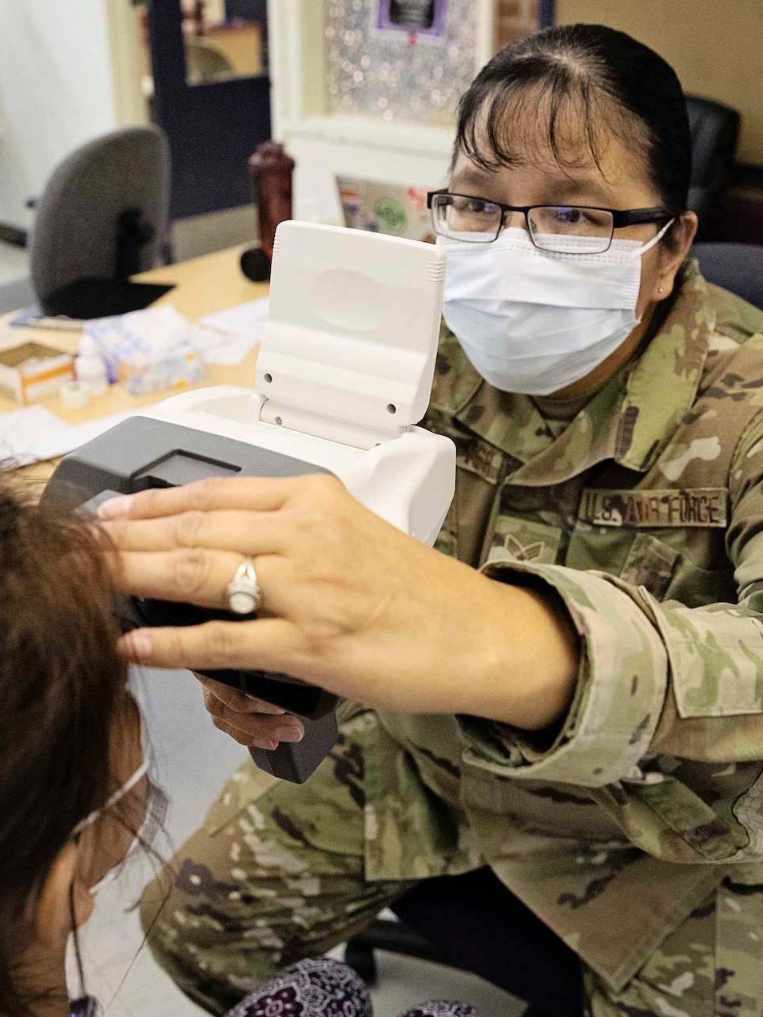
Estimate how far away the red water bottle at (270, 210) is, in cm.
209.4
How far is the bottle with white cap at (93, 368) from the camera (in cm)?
168.8
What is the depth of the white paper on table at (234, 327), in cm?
191.4
